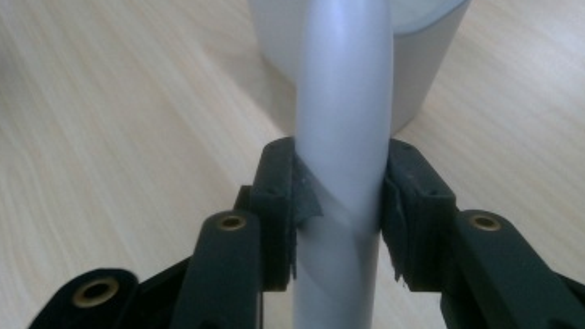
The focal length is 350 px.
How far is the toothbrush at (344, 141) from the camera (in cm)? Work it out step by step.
Real span ~ 2.3 cm
Opposite edges: (295, 140), (387, 143)
Apparent span = sqrt((387 - 295)**2 + (143 - 140)**2) = 92 px
Distance from the camera = focal length * real span / apparent span = 350 * 2.3 / 92 = 8.7 cm
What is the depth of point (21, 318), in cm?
21.5
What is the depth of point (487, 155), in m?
0.255
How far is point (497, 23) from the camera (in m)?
0.316
